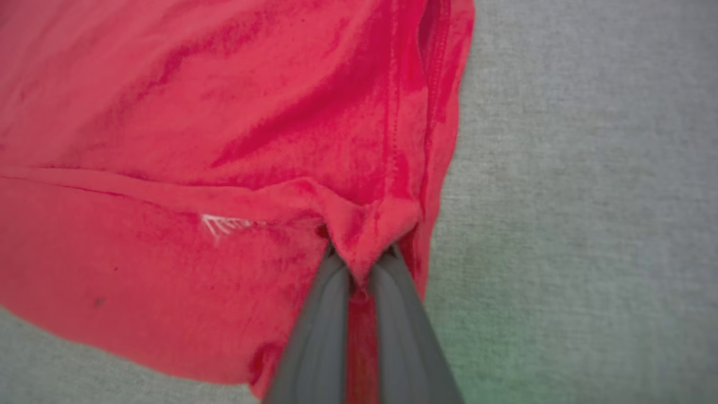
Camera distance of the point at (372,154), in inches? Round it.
That's 4 inches.
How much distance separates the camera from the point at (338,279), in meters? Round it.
That's 0.08 meters.
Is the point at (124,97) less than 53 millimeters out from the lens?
No.
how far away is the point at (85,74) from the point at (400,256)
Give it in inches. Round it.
My estimate is 8 inches.
